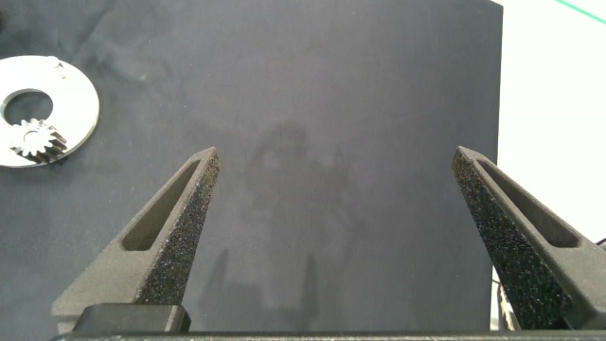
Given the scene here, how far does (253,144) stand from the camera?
40.0 centimetres

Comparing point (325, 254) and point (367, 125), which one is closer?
point (325, 254)

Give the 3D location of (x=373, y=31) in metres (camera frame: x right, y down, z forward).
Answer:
(0.109, -0.229, 0.503)

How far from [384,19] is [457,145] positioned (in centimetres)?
24.3

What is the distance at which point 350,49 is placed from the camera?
0.481 metres

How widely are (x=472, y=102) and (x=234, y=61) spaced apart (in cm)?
38.4

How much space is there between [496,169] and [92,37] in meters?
0.479

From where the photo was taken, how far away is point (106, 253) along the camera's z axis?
0.075 m

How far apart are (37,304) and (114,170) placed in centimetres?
14.7

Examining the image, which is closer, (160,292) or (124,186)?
(160,292)

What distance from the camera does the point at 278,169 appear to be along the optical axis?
39.8 centimetres

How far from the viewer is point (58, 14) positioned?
1.287 ft

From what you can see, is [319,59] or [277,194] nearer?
[277,194]

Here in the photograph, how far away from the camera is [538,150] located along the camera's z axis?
50.8cm

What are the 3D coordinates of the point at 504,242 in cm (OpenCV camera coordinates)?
(5.9, 2.1, 9.2)

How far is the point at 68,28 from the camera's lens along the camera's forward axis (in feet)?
1.280

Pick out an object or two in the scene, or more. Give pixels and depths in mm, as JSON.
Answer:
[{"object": "disc", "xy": [81, 95], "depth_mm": 361}]

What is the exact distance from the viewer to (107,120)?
367 mm
